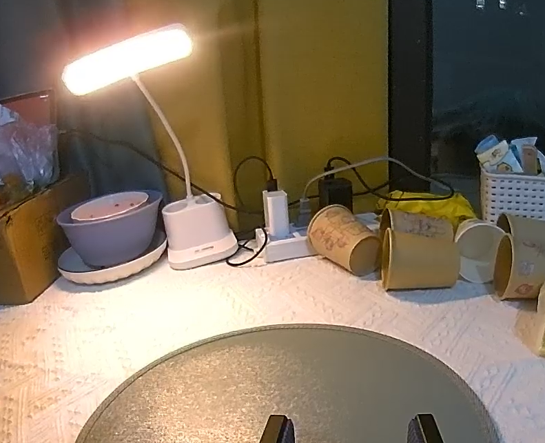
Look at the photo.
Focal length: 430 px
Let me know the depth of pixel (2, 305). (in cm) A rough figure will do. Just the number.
53
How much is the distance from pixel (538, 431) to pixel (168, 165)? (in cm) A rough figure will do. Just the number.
58
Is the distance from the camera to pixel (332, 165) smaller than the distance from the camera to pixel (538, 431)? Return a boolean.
false
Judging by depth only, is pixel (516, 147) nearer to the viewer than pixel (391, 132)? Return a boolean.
true
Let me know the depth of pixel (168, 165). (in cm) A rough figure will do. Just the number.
64
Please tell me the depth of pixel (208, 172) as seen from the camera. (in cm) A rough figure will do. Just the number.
63
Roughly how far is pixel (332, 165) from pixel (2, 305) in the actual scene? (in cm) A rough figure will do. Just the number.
52
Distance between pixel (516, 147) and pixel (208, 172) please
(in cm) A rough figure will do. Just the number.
44
